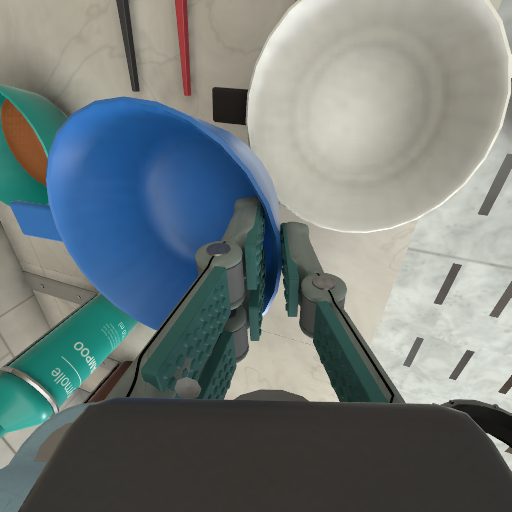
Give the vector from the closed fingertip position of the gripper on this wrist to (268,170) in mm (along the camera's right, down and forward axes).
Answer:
(1, -57, 62)

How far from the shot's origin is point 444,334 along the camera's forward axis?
1.324 metres

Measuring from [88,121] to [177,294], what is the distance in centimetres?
11.3

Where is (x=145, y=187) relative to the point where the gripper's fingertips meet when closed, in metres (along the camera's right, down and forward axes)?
(-0.083, -0.047, 0.066)

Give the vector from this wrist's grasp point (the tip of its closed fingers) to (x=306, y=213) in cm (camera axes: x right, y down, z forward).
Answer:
(2.7, -2.9, 6.6)

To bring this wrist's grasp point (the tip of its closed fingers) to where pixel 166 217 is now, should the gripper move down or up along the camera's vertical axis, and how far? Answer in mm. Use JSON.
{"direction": "up", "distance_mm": 28}

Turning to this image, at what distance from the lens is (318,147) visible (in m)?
0.228

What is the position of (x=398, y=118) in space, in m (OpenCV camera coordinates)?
(0.098, -0.095, 0.201)

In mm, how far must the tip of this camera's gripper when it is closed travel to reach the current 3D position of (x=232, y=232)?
33

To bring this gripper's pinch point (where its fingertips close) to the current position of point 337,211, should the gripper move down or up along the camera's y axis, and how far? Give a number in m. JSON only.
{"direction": "up", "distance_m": 0.031}

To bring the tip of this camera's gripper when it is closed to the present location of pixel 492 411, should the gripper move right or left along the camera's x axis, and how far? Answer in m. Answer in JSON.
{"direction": "right", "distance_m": 0.027}

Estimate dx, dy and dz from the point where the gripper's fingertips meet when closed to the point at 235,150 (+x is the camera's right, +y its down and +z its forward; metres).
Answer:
(-0.016, -0.042, -0.016)

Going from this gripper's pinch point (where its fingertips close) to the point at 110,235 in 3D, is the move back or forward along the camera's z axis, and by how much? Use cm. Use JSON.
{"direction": "forward", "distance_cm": 5.7}

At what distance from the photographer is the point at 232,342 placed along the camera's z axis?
9.9 cm

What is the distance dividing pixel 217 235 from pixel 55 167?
0.099 metres

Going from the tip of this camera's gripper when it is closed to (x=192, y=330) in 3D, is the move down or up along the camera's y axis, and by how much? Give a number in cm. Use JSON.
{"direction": "down", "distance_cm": 1.7}

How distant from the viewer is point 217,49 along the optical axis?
23.9 centimetres

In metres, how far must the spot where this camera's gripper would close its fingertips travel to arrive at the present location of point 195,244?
0.100

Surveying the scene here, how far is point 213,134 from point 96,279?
0.125 metres

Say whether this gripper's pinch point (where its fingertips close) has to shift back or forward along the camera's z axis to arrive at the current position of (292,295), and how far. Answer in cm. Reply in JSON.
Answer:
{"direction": "back", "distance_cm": 2.8}
